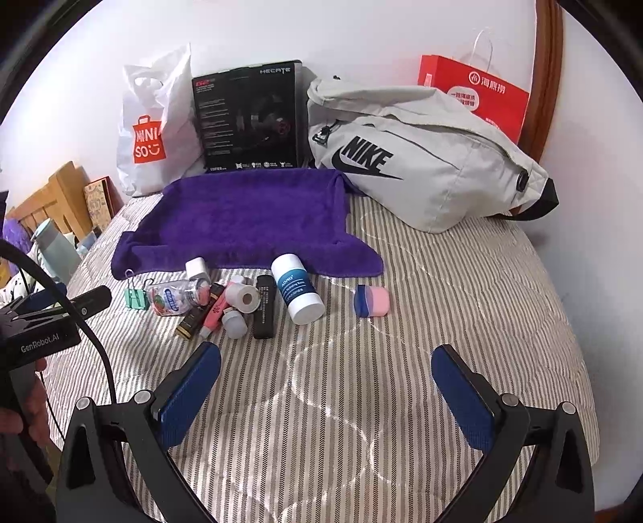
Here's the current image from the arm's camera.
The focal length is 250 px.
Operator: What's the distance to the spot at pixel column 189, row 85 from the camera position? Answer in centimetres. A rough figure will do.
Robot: 33 cm or so.
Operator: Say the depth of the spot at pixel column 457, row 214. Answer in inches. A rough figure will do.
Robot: I'd estimate 13 in.
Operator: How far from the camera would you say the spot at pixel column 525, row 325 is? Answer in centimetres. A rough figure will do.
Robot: Approximately 25 cm.
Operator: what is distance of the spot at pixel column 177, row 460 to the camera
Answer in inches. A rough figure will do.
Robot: Its depth is about 6 in.
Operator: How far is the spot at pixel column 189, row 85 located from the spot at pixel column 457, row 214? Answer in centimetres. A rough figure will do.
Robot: Close to 54 cm.
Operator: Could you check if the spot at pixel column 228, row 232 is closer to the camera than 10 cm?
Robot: No.
